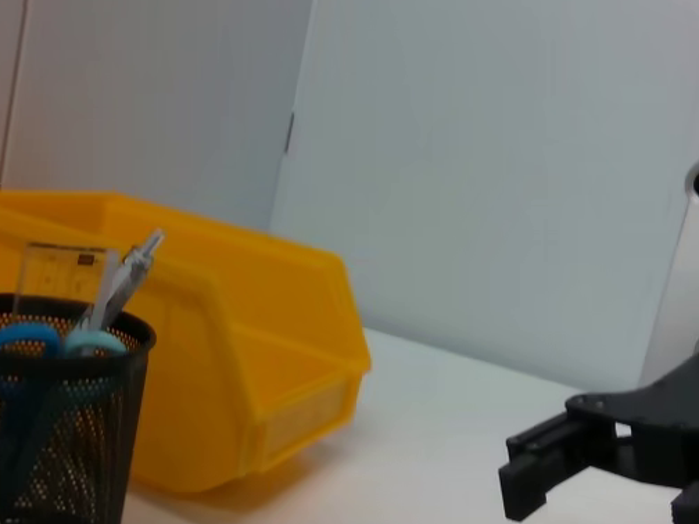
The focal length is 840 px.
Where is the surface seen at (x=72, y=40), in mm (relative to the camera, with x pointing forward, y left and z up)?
(562, 183, 147)

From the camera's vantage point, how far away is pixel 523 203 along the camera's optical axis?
0.81m

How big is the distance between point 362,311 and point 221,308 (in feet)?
1.62

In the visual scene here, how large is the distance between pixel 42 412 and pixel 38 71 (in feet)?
1.01

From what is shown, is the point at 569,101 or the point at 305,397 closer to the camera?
the point at 305,397

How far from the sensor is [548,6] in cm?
79.3

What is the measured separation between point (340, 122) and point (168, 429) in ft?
1.70

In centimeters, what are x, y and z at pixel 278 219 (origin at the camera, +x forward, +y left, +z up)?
(91.0, 7.7, 4.6)

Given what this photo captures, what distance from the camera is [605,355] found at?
0.79 m

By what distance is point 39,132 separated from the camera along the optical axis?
555mm

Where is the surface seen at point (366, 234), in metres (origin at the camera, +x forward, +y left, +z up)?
(0.875, -0.018, 0.028)

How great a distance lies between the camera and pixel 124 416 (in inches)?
12.76

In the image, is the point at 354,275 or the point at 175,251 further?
the point at 354,275

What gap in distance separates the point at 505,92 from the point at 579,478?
0.39 meters

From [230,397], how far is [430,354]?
17.07 inches

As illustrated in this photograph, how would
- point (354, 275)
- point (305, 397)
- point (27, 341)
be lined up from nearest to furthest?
point (27, 341), point (305, 397), point (354, 275)

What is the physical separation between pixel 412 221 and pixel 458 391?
0.695 feet

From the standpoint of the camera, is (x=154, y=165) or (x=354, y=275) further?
(x=354, y=275)

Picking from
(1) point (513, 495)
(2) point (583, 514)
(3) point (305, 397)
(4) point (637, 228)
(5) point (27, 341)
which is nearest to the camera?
(5) point (27, 341)

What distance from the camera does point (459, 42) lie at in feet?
2.71

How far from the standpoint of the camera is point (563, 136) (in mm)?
796

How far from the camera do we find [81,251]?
284 millimetres

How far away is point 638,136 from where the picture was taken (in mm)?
771
